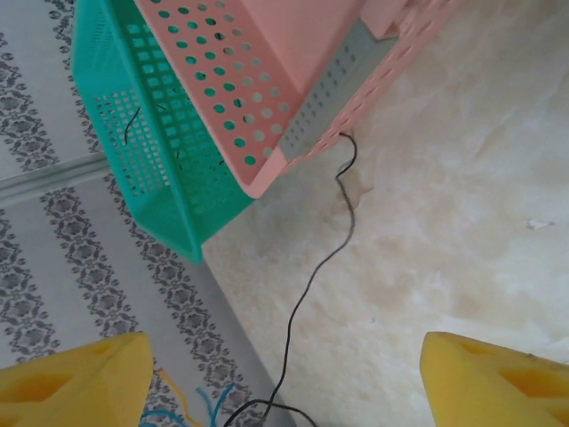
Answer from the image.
What translation of the gripper, in its own frame, lands the fingertips on the pink basket near (247, 60)?
A: 2.8 centimetres right, then 6.5 centimetres down, then 22.7 centimetres forward
B: 2.8 centimetres right, then 6.5 centimetres up, then 22.7 centimetres forward
C: 2.8 centimetres left, then 6.5 centimetres up, then 22.7 centimetres forward
D: 2.8 centimetres left, then 6.5 centimetres down, then 22.7 centimetres forward
Answer: C
Do I correct left or right to get aligned with the teal basket near (182, 193)?
A: right
B: left
Answer: B
